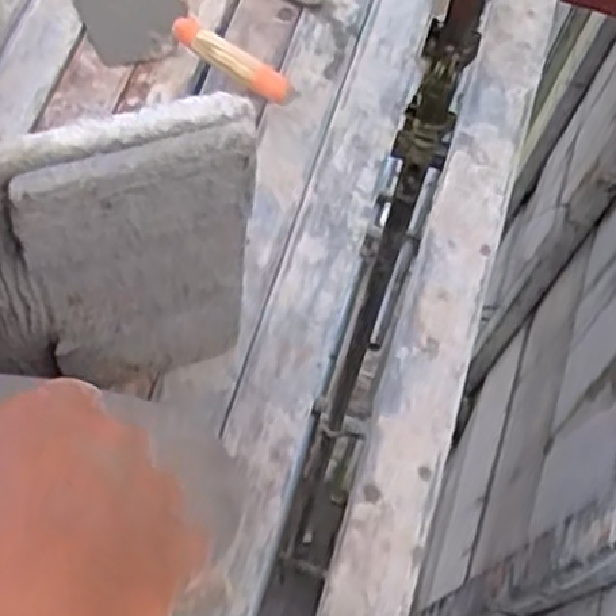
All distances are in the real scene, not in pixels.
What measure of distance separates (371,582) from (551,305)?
115.9 cm

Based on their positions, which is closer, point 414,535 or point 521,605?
point 414,535

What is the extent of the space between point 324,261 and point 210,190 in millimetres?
360

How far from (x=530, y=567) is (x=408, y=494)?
1.308 ft

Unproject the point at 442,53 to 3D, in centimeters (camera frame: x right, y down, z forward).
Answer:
(19.9, -38.1, 139.8)

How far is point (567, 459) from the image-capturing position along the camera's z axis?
146.0cm

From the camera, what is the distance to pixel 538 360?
1.874 meters

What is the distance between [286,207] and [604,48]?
5.061 ft

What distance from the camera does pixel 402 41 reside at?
3.766ft

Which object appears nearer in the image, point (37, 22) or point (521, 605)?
point (37, 22)

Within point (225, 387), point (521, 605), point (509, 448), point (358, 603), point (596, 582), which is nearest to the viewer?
point (358, 603)

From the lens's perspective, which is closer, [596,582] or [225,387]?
[225,387]

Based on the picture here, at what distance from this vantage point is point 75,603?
23.3 centimetres

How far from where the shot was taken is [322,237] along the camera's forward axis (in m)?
1.019

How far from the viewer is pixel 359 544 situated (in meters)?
0.856

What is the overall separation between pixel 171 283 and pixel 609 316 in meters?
0.957

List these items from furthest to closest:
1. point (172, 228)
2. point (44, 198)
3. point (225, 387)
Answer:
point (225, 387) > point (172, 228) > point (44, 198)

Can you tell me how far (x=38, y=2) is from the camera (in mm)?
1138

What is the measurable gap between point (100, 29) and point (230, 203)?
551 millimetres

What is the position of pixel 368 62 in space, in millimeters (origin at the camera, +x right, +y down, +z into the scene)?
(74, -303, 1145)

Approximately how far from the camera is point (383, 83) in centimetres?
113.8

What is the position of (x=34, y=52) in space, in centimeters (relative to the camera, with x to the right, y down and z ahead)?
(-33.7, -31.6, 110.5)

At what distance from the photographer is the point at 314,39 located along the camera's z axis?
3.770 feet
